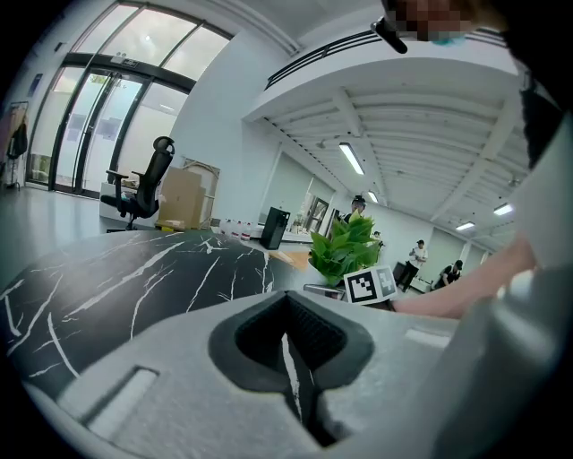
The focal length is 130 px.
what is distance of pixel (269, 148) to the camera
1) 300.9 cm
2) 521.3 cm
1
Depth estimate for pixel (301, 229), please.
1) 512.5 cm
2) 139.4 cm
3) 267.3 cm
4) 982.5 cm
1
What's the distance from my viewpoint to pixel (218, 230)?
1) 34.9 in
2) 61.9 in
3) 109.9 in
3
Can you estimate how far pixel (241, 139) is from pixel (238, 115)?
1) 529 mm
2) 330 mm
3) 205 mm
1
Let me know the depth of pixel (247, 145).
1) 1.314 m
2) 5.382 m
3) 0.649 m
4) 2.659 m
4
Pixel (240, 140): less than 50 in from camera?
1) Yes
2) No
2
